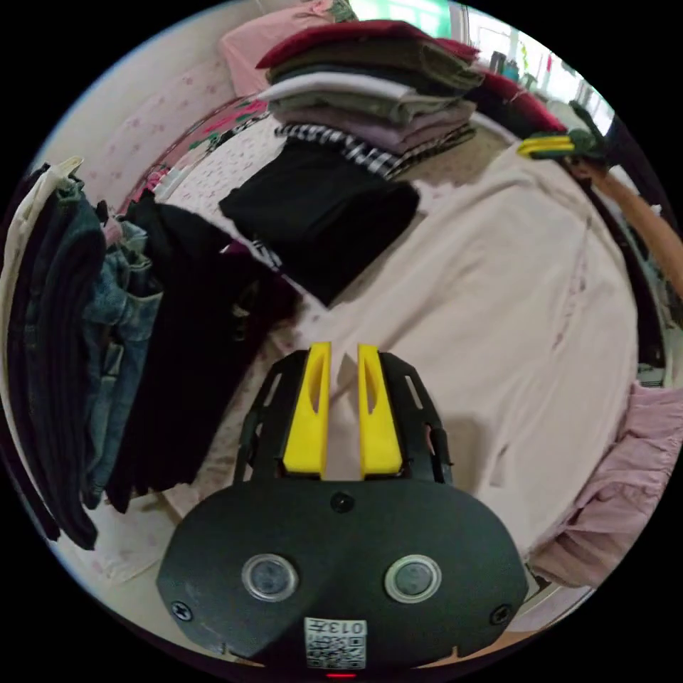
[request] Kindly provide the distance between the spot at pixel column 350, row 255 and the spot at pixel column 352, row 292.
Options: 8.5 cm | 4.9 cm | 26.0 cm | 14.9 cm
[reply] 4.9 cm
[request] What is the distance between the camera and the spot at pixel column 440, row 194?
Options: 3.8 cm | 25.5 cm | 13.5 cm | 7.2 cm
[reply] 25.5 cm
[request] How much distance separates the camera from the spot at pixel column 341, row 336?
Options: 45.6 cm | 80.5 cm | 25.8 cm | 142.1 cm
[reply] 25.8 cm
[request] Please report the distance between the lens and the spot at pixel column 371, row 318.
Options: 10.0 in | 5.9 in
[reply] 10.0 in
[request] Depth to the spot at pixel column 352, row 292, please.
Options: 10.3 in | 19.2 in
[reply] 10.3 in
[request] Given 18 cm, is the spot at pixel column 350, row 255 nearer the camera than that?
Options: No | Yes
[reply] No
